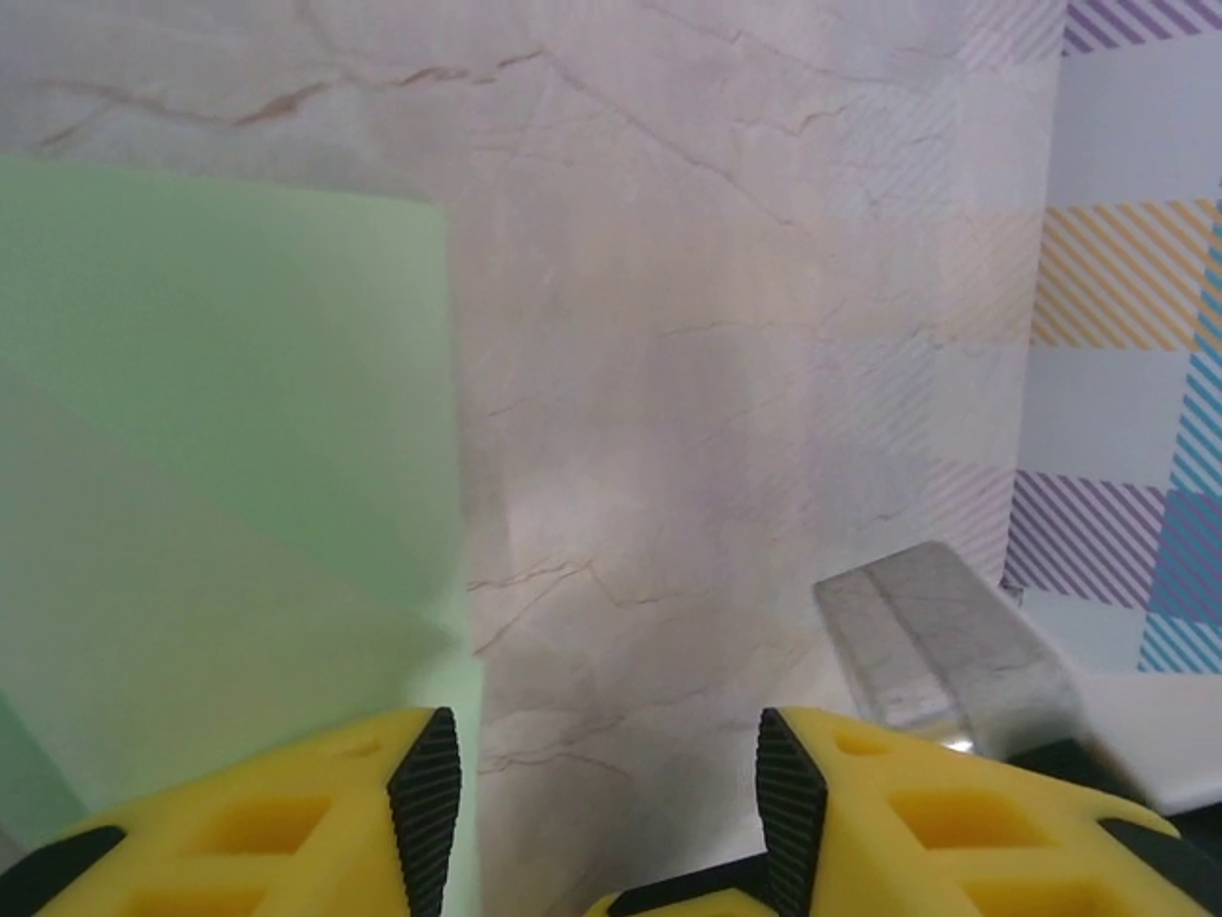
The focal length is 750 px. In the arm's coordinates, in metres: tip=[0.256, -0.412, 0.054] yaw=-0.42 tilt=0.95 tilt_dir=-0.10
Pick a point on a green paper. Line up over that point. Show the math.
Green paper: at (231, 526)
Going straight down, the gripper lands at: (421, 667)
Gap right in the image ≈ -0.026 m
Gap up in the image ≈ 0.028 m
Image right, in the arm's axes = (cos(yaw), sin(yaw)) = (cos(-0.42), sin(-0.42)) = (0.913, -0.408)
Image up, in the arm's axes = (-sin(yaw), cos(yaw)) = (0.408, 0.913)
Move = gap right × image right + gap up × image up = -0.026 × (0.913, -0.408) + 0.028 × (0.408, 0.913) = (-0.012, 0.036) m
Target = tip + move = (0.256, -0.412) + (-0.012, 0.036) = (0.244, -0.376) m
Length of the move = √((-0.012)² + 0.036²) = 0.038 m
Already lined up (within 0.02 m)? 0.038 ≥ 0.02, so no
